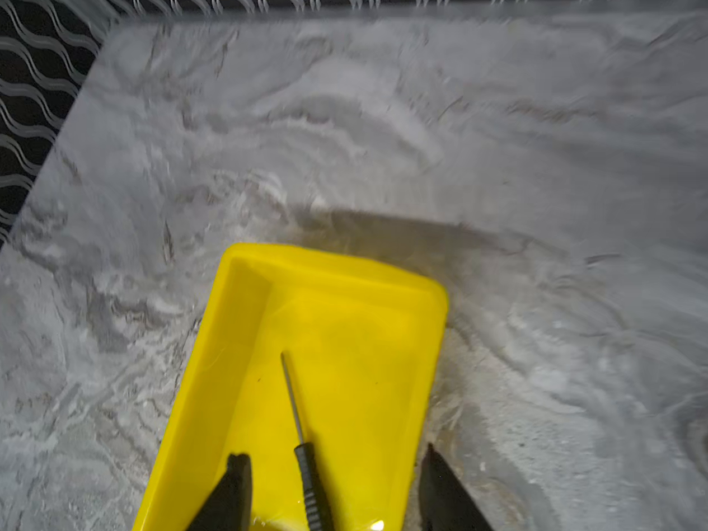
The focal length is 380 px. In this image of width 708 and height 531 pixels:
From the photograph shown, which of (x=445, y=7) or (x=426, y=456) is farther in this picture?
(x=445, y=7)

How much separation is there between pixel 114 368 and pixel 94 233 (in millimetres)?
174

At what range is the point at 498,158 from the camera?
0.34 metres

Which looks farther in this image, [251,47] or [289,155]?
[251,47]

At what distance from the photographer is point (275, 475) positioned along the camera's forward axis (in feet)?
1.02

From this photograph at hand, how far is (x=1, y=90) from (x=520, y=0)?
2.293 feet

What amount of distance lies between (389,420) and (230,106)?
1.253ft

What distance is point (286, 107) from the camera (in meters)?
0.43

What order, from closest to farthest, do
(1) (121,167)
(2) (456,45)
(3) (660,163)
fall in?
(3) (660,163) < (2) (456,45) < (1) (121,167)

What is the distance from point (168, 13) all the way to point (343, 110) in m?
0.36

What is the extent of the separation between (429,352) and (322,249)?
0.537ft

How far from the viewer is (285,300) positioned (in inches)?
13.88

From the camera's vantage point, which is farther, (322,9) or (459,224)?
(322,9)

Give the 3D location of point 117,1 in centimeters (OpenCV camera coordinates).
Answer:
(-37.9, -39.5, 59.5)

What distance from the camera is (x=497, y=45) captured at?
374 mm

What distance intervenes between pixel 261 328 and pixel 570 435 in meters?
0.26

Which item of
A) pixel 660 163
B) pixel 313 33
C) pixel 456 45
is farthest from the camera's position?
pixel 313 33

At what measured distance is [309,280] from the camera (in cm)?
31.3

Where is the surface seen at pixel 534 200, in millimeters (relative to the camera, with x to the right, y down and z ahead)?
(150, -50, 317)

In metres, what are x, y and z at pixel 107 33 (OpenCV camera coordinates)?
(-0.395, -0.346, 0.594)

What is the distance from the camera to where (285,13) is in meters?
0.48

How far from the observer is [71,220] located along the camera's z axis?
488mm

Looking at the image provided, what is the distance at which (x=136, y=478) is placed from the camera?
351mm
